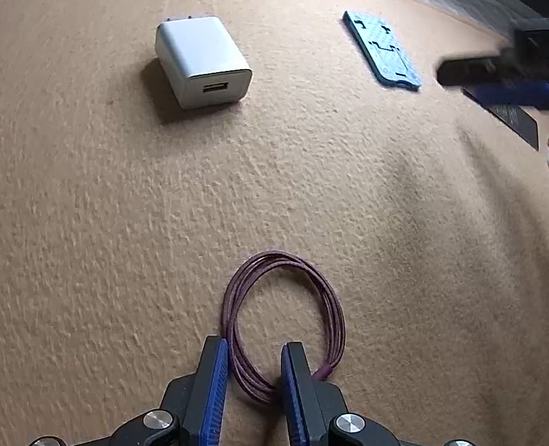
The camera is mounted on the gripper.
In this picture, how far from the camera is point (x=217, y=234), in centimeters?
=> 15.6 cm.
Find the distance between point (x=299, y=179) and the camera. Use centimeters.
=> 18.1 cm.
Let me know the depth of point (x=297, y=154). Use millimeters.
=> 188 mm.
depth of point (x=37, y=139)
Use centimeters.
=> 15.3 cm.
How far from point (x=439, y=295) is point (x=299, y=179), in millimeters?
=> 93 mm.
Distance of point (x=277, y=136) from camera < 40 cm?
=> Yes.
